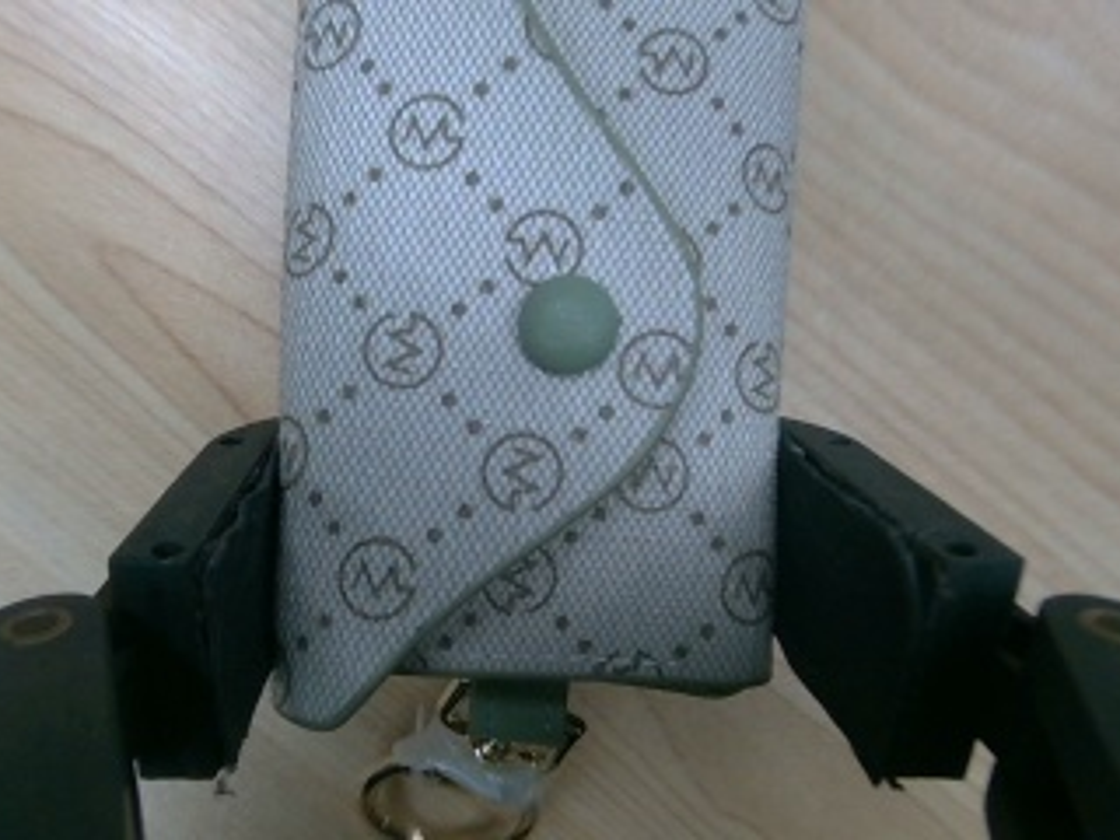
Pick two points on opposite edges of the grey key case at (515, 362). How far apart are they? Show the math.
Actual size ≈ 5.3 cm
Edges: (286, 358), (779, 368)
Size in the image = sqrt((779 - 286)^2 + (368 - 358)^2) = 493 px
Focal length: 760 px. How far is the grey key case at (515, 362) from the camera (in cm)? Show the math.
Depth = focal length * actual size / size in the image = 760 * 5.3 / 493 = 8.2 cm
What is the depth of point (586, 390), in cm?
7.8
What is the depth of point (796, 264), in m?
0.131
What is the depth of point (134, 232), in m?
0.122
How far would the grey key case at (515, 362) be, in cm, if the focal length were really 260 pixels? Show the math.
Depth = focal length * actual size / size in the image = 260 * 5.3 / 493 = 2.8 cm
